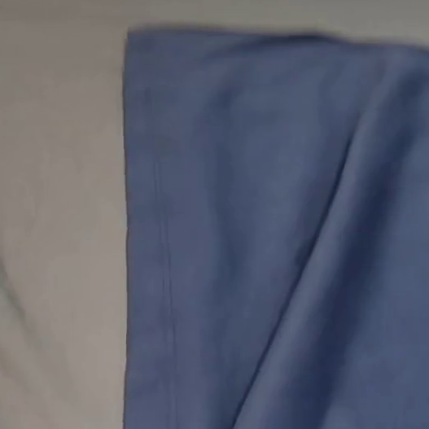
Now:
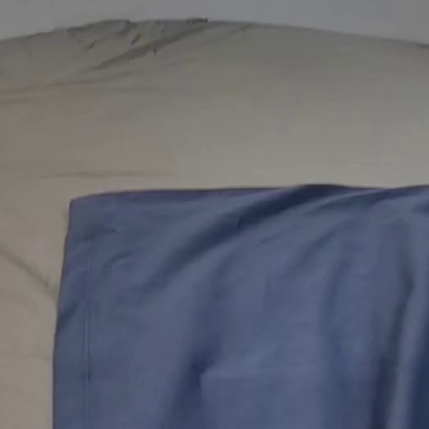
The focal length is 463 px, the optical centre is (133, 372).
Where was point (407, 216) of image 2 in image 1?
[393, 60]
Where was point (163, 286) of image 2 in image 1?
[201, 68]
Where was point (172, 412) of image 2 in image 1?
[210, 115]
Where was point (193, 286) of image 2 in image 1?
[223, 70]
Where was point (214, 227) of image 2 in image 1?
[240, 47]
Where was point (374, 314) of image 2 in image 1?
[359, 94]
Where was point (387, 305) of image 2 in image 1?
[370, 92]
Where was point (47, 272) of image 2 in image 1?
[112, 61]
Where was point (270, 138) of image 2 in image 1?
[287, 12]
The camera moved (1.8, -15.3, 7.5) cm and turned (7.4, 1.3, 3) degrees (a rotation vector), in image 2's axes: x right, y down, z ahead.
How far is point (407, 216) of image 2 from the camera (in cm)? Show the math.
Match in image 1: (393, 60)
Lens distortion: too large to triangulate
Estimated depth: about 31.4 cm
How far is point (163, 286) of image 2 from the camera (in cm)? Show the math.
Match in image 1: (201, 68)
Lens distortion: too large to triangulate
Estimated depth: about 27.7 cm
